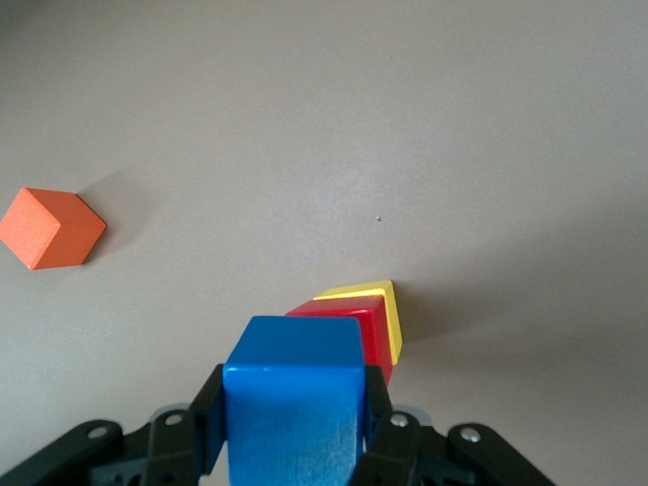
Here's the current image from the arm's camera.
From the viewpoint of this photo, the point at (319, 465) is 5.6 in away.
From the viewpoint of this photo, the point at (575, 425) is 10.5 in away.
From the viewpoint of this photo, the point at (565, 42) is 10.2 in away.
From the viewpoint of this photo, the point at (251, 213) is 12.6 in away.
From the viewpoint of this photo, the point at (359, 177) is 11.7 in away.
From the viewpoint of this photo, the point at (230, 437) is 5.5 in away.
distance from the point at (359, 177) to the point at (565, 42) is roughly 6.5 in
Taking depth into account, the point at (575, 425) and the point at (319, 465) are 8.5 in apart.
